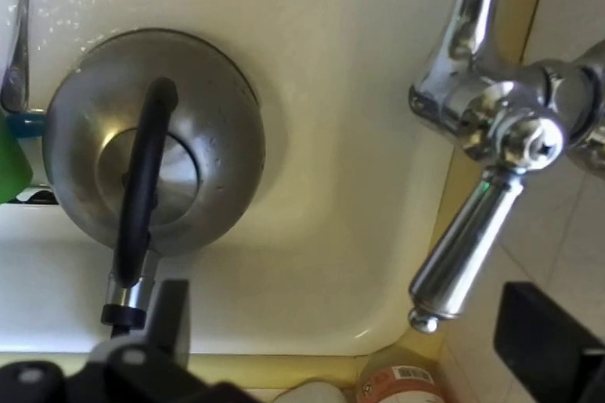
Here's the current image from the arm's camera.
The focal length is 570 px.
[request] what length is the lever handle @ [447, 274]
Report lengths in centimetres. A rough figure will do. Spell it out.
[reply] Six centimetres.
